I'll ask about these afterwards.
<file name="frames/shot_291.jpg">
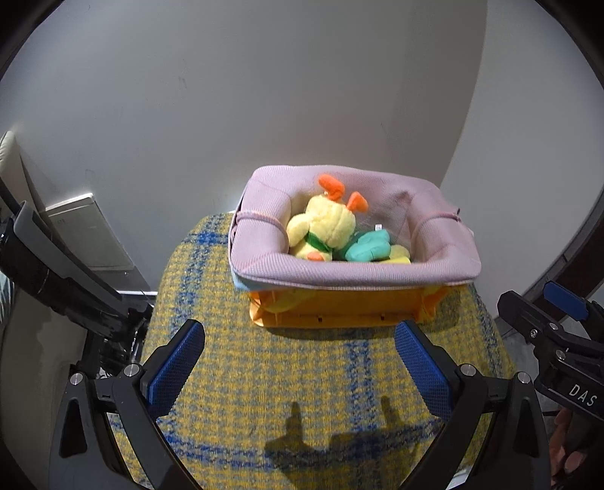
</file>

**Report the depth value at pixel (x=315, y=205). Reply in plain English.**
Depth: 29.5 centimeters.

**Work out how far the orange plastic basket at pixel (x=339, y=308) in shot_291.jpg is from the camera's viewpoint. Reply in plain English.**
The depth is 30.6 centimeters.

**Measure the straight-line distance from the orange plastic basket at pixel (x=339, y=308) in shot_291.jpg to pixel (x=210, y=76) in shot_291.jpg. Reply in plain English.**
42.6 centimeters

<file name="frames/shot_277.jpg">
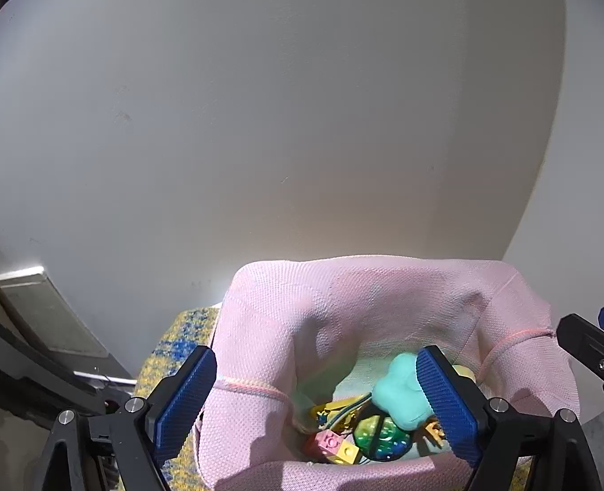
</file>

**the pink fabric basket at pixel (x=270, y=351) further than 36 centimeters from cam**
no

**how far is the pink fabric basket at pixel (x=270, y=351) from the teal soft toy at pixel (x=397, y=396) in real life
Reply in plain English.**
About 12.3 centimeters apart.

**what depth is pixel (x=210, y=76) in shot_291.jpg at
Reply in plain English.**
28.3 centimeters from the camera.

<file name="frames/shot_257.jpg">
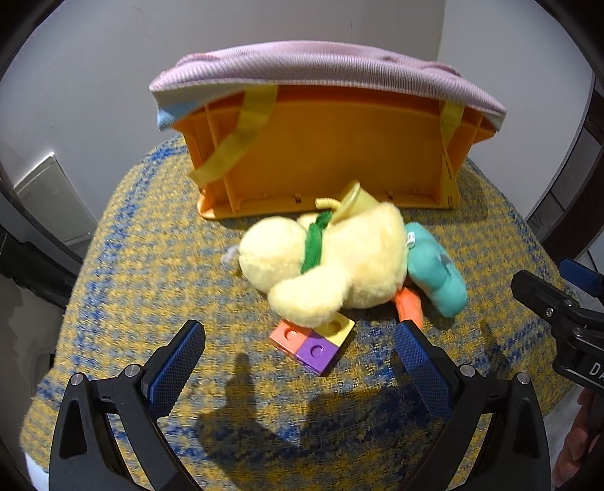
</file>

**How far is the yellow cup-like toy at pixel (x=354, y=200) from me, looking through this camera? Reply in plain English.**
The yellow cup-like toy at pixel (x=354, y=200) sits about 16.9 centimeters away.

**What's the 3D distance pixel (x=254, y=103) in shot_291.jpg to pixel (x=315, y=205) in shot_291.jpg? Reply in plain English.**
Straight line: 22.7 centimeters.

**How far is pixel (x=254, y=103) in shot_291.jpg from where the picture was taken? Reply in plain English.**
Looks like 33.4 centimeters.

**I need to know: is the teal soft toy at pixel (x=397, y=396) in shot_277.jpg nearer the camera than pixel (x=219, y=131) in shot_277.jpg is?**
yes

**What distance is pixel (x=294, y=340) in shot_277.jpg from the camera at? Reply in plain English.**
Maybe 20.4 centimeters.

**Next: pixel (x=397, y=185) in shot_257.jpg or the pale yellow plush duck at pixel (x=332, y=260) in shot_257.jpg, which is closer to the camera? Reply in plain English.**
I'd say the pale yellow plush duck at pixel (x=332, y=260) in shot_257.jpg.

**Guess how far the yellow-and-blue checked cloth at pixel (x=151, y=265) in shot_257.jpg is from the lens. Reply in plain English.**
I'd estimate 18.3 centimeters.

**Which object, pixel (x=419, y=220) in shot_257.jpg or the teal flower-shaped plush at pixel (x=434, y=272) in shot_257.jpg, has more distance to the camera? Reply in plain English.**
It would be pixel (x=419, y=220) in shot_257.jpg.

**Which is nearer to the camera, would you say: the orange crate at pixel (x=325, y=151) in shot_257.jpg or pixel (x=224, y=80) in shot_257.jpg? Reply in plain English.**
The nearer one is pixel (x=224, y=80) in shot_257.jpg.

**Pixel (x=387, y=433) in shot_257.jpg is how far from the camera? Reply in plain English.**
About 11.4 centimeters from the camera.

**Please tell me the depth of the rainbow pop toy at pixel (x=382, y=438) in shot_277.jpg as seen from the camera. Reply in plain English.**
19.9 centimeters from the camera.

